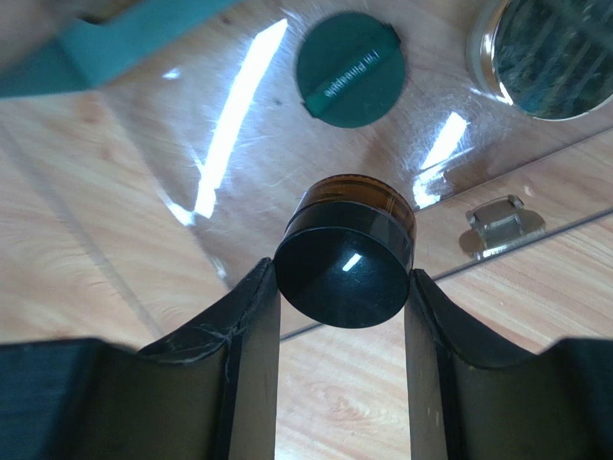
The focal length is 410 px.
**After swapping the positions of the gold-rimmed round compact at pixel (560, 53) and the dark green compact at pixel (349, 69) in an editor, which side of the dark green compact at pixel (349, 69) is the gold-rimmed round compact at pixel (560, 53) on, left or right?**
Left.

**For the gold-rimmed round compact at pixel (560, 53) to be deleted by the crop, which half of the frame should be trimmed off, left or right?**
Right.

